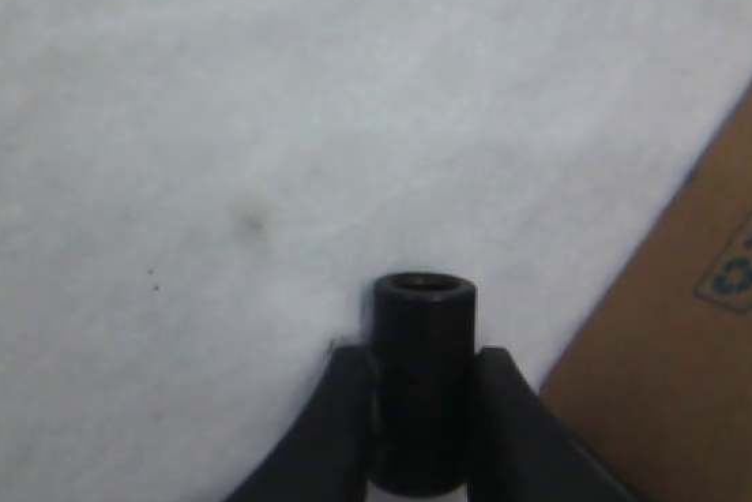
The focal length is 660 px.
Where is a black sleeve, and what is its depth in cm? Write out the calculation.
Pixel: (424, 379)
Opposite edges: (411, 495), (424, 272)
Apparent size = √((424 − 411)² + (495 − 272)²) = 223 px
Real size ≈ 3.6 cm
Depth = focal length × real size ÷ apparent size = 660 × 3.6 ÷ 223 = 10.7 cm
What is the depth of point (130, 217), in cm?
10.6
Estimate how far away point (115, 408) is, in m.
0.110
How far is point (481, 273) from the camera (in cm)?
12.7
